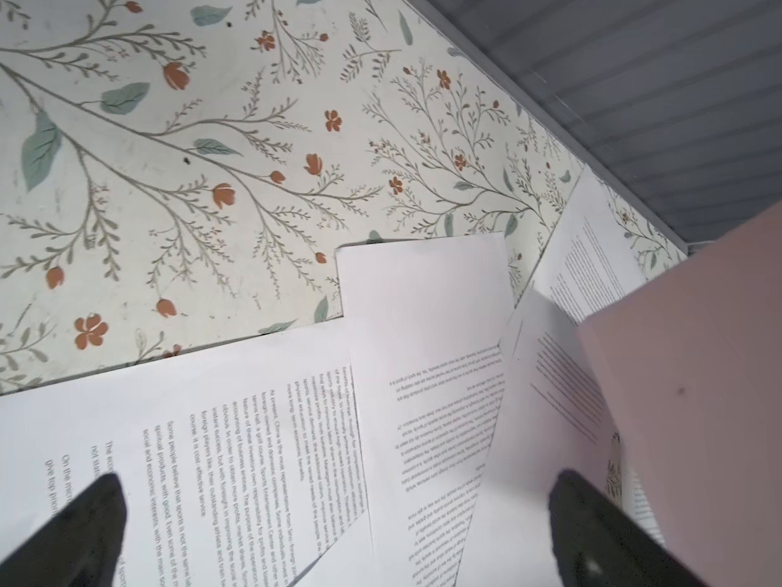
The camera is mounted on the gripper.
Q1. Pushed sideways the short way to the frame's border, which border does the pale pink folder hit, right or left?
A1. right

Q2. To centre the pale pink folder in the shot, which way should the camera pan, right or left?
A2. right

